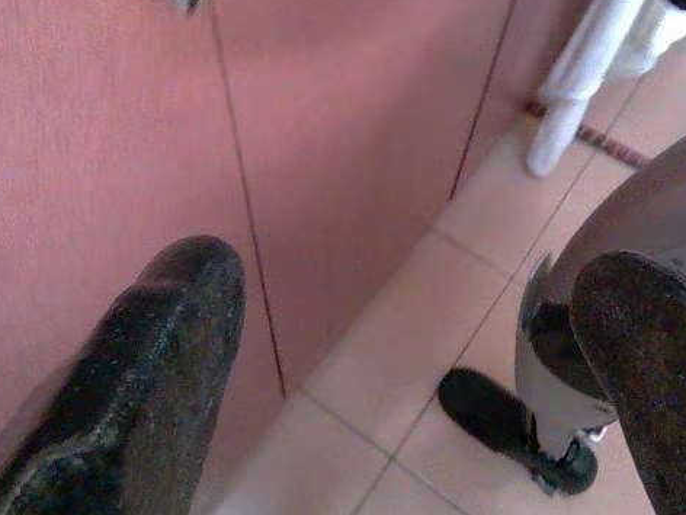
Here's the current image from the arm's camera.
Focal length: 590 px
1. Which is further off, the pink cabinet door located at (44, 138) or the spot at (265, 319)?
Looks like the spot at (265, 319).
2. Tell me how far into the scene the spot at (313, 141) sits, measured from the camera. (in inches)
Approximately 14.9 inches.
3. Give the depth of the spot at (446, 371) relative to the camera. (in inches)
Somewhere near 31.1 inches.
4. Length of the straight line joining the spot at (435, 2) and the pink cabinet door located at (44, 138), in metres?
Estimated: 0.289 metres.
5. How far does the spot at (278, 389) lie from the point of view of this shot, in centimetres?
I'd estimate 64.6 centimetres.
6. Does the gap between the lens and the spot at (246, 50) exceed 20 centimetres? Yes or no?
yes
